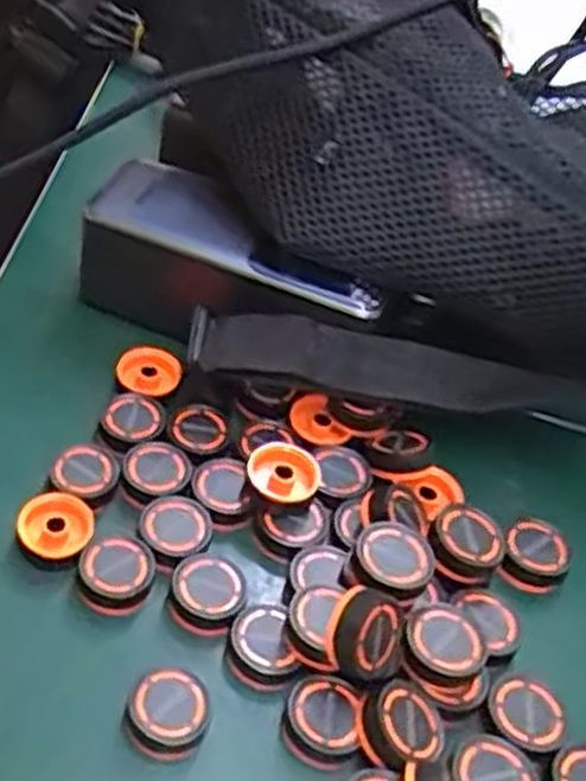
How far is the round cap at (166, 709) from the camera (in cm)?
28.9
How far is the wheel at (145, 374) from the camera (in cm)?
38.3
